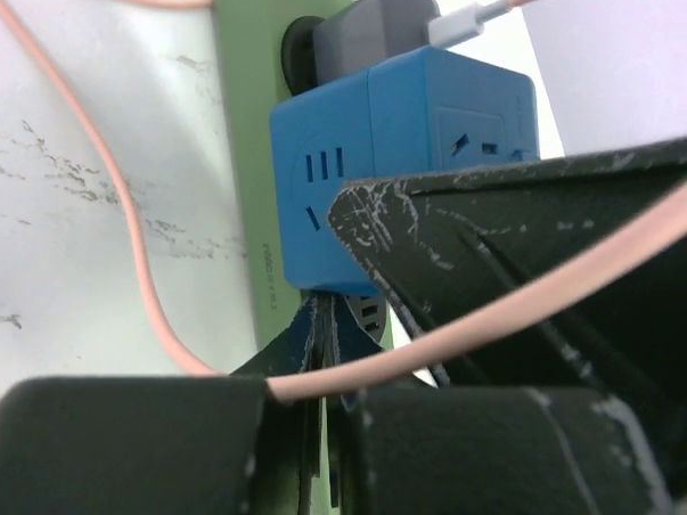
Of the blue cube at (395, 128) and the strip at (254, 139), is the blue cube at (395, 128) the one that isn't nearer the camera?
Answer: no
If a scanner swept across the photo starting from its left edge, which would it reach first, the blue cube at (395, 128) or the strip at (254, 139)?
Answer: the strip
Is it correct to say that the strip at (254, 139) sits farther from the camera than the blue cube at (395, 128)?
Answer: yes
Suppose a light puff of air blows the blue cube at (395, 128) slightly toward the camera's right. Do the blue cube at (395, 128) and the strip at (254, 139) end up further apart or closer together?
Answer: further apart
